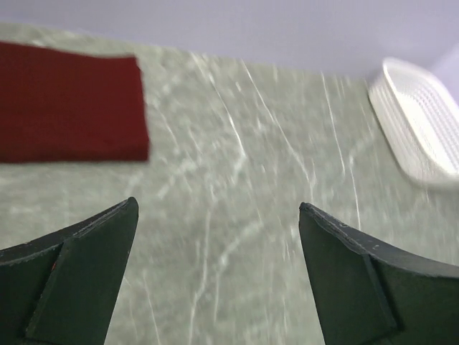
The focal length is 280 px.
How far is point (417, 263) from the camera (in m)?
0.072
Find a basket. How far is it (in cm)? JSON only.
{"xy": [417, 111], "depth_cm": 81.8}
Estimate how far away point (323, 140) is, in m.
0.616
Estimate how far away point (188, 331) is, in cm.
34.4
